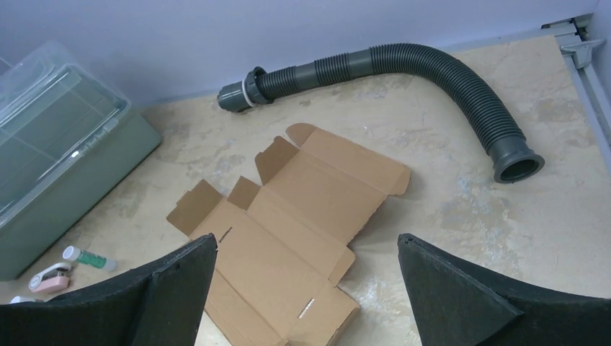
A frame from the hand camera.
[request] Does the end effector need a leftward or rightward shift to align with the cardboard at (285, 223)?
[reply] left
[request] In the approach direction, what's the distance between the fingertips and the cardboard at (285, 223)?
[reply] 187 mm
